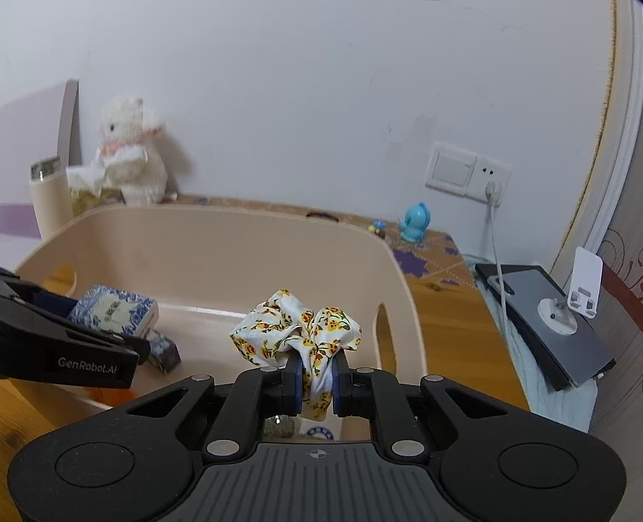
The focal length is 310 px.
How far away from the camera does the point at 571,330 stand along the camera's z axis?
42.5cm

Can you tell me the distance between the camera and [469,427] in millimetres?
58

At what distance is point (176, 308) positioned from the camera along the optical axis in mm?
307

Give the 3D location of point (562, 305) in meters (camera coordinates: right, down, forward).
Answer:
(0.457, 0.075, 0.461)

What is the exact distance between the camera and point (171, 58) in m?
0.45

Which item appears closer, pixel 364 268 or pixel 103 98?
pixel 364 268

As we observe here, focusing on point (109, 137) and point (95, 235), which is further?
point (109, 137)

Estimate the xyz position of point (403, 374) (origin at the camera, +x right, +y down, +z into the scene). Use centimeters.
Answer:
(4.6, 6.2, 16.2)

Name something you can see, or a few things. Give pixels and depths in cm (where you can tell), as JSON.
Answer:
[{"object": "handle cutout", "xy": [382, 333]}, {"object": "floral scrunchie", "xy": [296, 325], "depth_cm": 13.4}]

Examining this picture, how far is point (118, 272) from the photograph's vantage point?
0.28 m

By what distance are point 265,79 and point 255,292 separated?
39.5cm

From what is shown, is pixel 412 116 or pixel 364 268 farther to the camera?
pixel 412 116

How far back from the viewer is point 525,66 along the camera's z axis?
0.41 m

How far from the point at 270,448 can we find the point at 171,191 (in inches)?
25.61

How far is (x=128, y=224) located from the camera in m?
0.27

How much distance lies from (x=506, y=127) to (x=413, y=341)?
1.736 ft

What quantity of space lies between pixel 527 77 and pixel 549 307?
438 mm

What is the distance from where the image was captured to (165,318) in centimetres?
29.6
